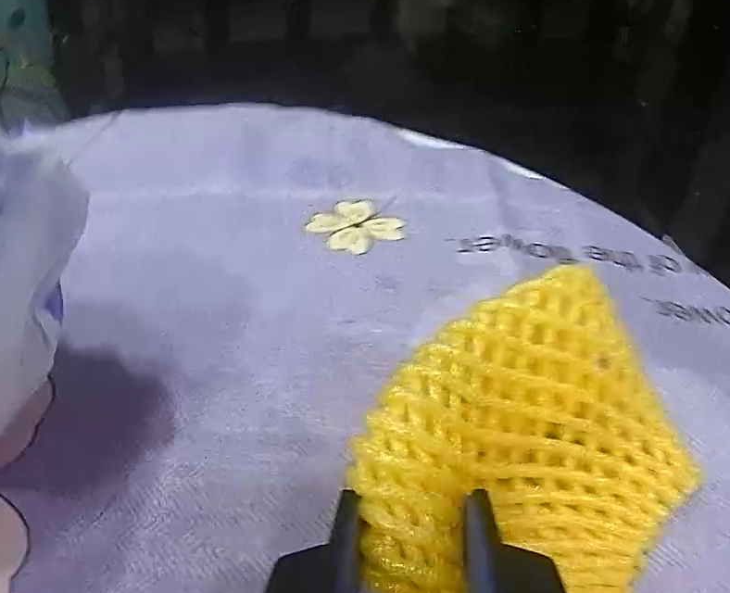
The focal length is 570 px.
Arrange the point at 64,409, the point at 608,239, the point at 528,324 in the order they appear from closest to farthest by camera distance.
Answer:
the point at 528,324, the point at 64,409, the point at 608,239

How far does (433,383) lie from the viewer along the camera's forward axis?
12.4cm

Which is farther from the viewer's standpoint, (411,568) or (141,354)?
(141,354)

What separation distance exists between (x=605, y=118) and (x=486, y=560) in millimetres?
1288

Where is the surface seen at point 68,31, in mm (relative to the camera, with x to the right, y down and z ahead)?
(-602, -546, 948)

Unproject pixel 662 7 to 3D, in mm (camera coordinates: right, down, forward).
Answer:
(609, -638, 980)

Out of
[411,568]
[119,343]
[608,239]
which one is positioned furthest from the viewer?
[608,239]

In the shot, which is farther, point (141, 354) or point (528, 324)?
point (141, 354)

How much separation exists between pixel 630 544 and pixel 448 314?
95mm

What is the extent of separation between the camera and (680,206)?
112.5 centimetres

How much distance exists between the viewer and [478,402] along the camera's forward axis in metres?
0.122

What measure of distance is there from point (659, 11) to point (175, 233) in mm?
1190

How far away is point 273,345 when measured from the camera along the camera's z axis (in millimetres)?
180

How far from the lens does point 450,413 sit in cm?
12.0

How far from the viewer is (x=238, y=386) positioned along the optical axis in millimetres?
167

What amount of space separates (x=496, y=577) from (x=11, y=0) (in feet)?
3.850

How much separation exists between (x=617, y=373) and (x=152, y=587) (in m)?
0.128

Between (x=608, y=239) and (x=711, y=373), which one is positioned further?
(x=608, y=239)

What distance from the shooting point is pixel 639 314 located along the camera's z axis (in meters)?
0.186

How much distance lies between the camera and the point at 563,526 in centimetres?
11.7

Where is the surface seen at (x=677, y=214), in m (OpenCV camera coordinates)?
(0.696, -0.202, 1.138)

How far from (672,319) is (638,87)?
1169mm

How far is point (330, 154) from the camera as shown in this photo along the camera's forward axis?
0.274 meters
